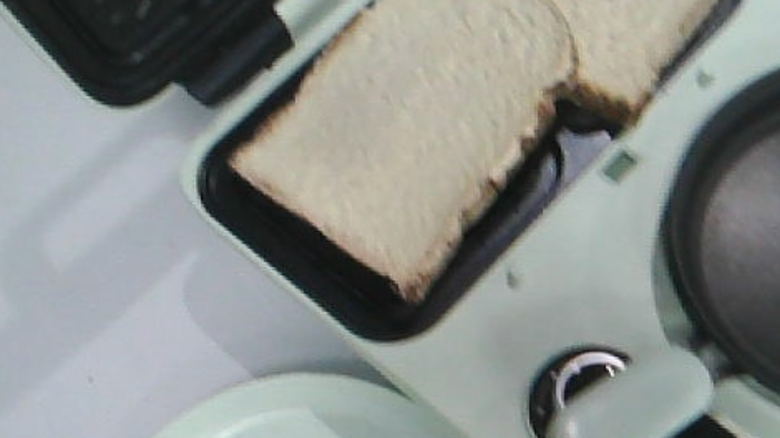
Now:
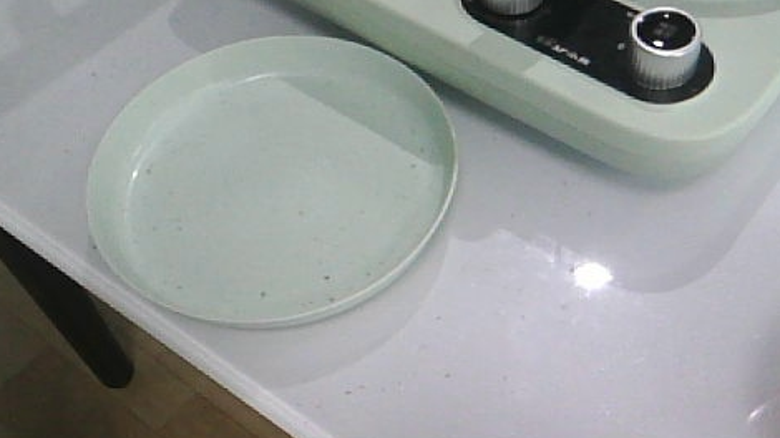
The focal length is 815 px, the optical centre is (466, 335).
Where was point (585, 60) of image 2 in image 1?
out of view
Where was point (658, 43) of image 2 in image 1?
out of view
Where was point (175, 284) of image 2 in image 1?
out of view
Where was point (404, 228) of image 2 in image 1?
out of view
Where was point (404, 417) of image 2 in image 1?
out of view
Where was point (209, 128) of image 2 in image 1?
out of view
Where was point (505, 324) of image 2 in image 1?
out of view
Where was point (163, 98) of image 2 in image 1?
out of view
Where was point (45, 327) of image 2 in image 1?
hidden
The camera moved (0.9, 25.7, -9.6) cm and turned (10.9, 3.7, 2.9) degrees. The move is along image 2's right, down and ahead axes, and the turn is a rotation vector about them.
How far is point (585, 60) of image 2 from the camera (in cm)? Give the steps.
Same point in image 1: out of view, so can't triangulate
Estimated depth ~ 38.8 cm
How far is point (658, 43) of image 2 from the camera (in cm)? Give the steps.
Same point in image 1: out of view, so can't triangulate
Estimated depth ~ 36.5 cm
